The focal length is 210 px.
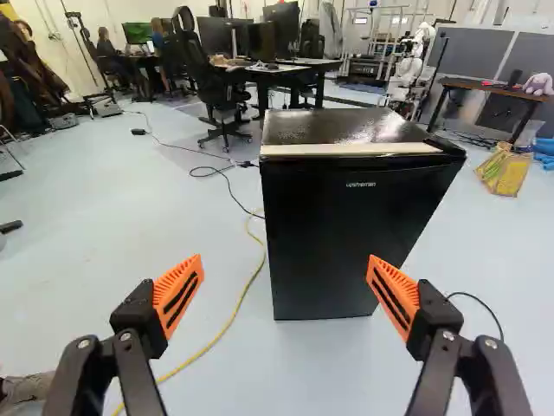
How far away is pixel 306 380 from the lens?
2.499 ft

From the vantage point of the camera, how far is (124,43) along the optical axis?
4.199m

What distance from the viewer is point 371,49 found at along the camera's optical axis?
5103 mm

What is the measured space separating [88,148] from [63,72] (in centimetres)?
331.3

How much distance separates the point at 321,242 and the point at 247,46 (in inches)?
102.53

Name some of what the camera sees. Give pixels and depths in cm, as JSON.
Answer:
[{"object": "office chair", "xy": [216, 78], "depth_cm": 177.7}, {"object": "fridge", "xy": [346, 238], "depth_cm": 59.7}]

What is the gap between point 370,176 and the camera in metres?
0.467

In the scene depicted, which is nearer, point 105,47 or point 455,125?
point 455,125

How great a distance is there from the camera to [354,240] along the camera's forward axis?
604 millimetres

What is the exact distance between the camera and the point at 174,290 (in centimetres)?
13.4

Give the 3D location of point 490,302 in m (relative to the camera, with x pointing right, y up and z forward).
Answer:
(1.021, -0.434, 1.010)

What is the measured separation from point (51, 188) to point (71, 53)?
14.340 feet

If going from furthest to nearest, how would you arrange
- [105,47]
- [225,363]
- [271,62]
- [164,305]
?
[105,47], [271,62], [225,363], [164,305]

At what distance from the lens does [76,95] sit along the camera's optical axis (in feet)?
11.925

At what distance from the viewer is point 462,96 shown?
2.680 meters

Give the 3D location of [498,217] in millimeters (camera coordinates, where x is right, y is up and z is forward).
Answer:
(1564, -15, 1496)

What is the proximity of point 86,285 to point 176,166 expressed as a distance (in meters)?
1.329

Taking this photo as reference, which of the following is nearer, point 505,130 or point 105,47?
point 505,130
